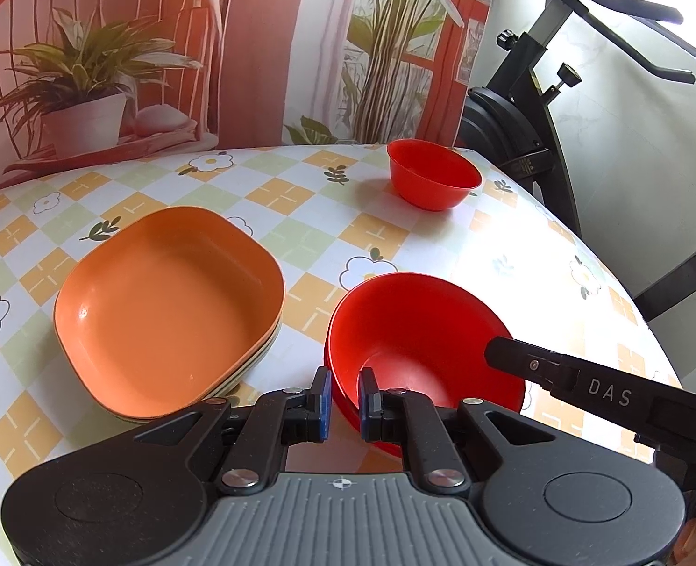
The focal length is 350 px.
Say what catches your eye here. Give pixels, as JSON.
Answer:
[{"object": "lone red bowl", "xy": [433, 175]}]

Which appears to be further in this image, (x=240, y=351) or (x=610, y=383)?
(x=240, y=351)

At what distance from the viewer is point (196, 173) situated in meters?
0.38

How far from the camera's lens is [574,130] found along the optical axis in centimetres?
79.0

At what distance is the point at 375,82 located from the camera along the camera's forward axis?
1.878 feet

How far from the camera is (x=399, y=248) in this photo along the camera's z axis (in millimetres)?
345

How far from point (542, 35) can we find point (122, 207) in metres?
0.85

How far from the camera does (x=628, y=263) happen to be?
2.483ft

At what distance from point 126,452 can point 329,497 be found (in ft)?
0.15

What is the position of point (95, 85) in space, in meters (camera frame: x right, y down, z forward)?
(-0.366, -0.293, 0.345)

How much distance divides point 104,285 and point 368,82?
56.0cm

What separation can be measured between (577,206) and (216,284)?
103.2cm

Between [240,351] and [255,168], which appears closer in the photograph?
[240,351]

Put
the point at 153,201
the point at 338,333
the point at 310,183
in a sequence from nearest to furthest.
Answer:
1. the point at 338,333
2. the point at 153,201
3. the point at 310,183

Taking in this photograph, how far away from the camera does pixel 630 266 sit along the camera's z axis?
2.464 ft

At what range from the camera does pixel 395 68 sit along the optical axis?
1.848 feet

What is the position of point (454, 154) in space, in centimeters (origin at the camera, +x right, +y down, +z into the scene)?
(14.0, -17.0, 42.3)

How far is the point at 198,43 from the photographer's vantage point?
1.264 ft
